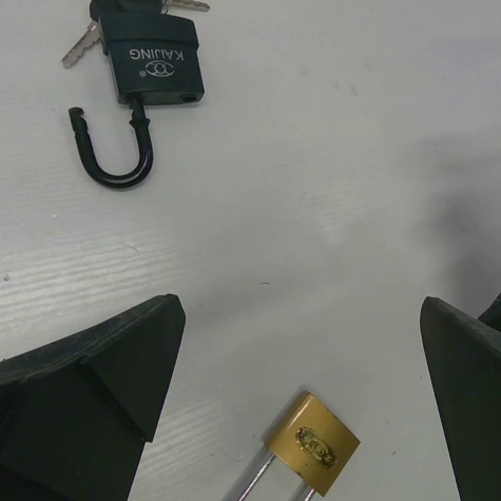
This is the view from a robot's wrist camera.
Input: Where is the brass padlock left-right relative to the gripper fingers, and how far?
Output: right: 4 millimetres
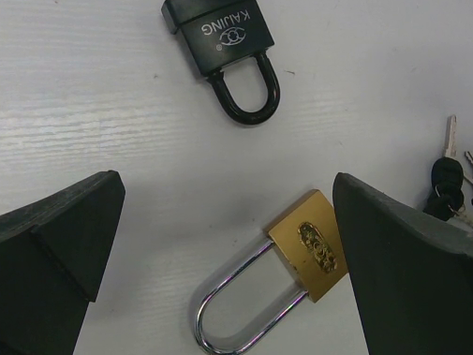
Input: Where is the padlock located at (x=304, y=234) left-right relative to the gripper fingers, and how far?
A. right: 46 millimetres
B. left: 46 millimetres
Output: A
